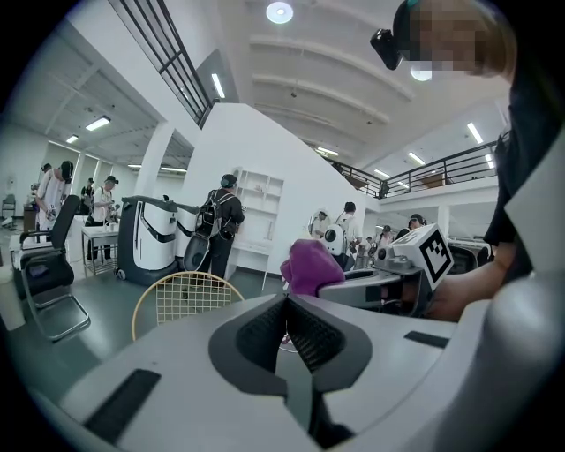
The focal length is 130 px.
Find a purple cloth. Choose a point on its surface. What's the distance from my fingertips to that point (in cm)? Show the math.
Where the fingertips would meet: pixel (294, 289), depth ≈ 11.0 cm
Purple cloth: pixel (311, 267), depth ≈ 15.8 cm
Forward = object depth - fingertip depth = 15.8 - 11.0 = 4.8 cm
Right of the fingertips ≈ 2.4 cm
Down from the fingertips ≈ -0.5 cm
Straight-line distance = sqrt(forward^2 + right^2 + down^2) = sqrt(4.8^2 + 2.4^2 + (-0.5)^2) = 5.4 cm
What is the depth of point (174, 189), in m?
4.146
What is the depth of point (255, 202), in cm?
247.5
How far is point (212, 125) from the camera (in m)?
2.360
